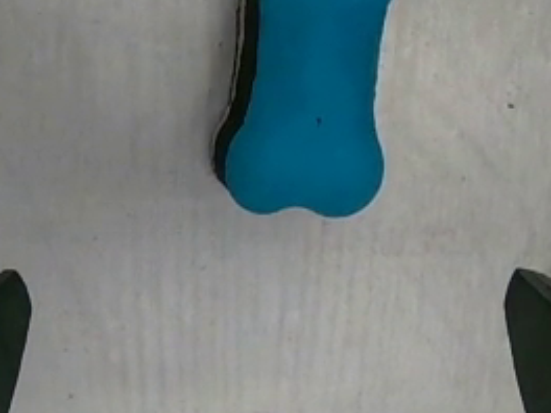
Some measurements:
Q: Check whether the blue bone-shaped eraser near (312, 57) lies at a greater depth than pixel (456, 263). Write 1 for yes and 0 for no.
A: 0
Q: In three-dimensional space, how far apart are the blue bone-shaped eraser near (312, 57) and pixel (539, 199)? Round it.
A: ~0.09 m
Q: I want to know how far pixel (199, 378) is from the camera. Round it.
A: It's 0.22 m away.
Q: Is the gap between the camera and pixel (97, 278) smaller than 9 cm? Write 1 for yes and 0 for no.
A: 0
